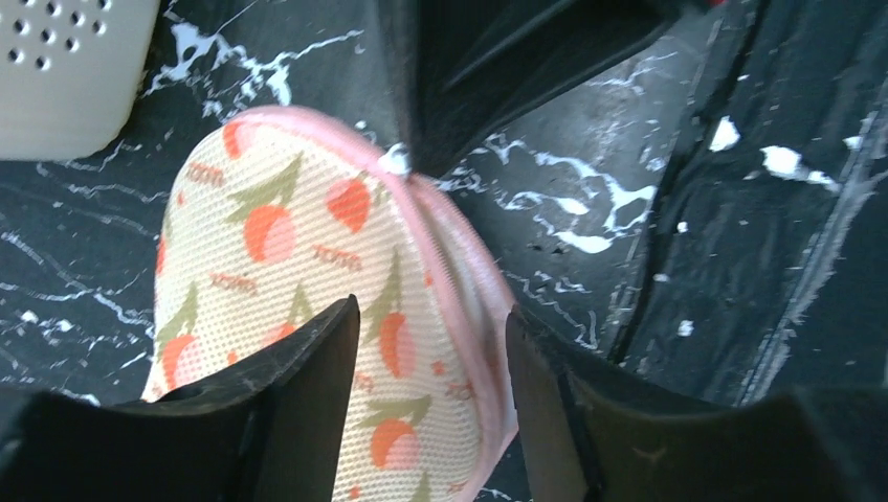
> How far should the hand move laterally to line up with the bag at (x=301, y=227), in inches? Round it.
About 2 inches left, I think.
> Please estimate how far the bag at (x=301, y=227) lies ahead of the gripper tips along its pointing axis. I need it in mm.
About 35 millimetres along the axis.
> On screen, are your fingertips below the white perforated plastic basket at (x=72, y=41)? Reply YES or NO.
YES.
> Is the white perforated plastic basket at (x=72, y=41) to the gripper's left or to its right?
Looks like left.
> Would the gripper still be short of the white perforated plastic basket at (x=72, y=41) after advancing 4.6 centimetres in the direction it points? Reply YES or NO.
YES
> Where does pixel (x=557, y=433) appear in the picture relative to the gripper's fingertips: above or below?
In the picture, pixel (x=557, y=433) is below the gripper's fingertips.
